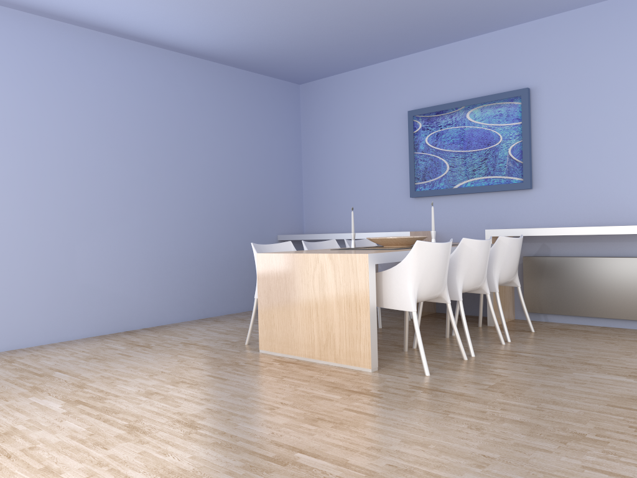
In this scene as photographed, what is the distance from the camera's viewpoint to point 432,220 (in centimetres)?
412

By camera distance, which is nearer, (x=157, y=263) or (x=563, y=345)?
(x=563, y=345)

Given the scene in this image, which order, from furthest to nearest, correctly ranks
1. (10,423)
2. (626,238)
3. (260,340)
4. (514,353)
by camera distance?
(626,238) → (260,340) → (514,353) → (10,423)

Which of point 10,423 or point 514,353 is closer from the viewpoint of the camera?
point 10,423

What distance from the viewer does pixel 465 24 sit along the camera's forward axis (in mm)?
4986

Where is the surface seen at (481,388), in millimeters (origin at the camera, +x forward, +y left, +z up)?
(2947, -869, -796)

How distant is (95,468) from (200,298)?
366 centimetres

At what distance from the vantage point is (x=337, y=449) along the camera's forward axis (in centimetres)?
217

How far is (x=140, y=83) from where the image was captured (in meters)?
5.21

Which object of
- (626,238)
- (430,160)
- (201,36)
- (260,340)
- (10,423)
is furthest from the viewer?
(430,160)

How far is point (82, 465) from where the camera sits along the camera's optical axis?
6.85 feet

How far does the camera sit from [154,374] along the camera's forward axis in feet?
11.3

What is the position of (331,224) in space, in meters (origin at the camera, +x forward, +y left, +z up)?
(6.57, -0.16, 0.17)

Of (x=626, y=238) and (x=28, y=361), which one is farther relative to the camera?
(x=626, y=238)

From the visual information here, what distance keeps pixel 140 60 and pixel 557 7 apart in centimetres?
375

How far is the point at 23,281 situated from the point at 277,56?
3230 mm

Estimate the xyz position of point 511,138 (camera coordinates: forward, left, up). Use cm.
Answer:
(503, -176, 92)

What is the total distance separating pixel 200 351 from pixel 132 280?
1426 mm

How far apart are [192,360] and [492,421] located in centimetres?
213

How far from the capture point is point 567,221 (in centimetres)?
479

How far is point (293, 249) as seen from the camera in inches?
180

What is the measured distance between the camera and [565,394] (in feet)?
9.14

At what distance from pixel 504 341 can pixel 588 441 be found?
6.53 feet
